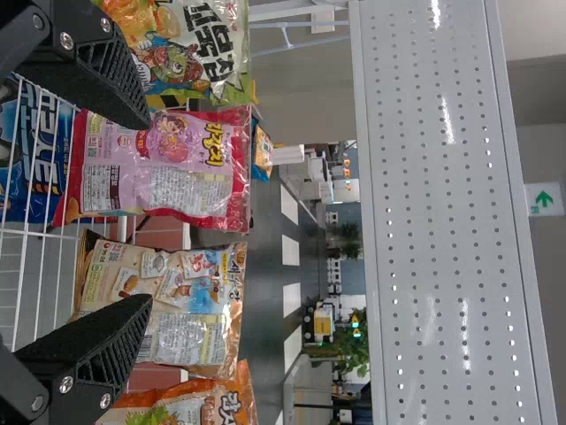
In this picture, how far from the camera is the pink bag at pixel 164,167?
43.5 cm
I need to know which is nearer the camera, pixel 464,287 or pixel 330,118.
pixel 464,287
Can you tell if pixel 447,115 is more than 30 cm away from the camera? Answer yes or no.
yes
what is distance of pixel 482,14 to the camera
45.4 cm
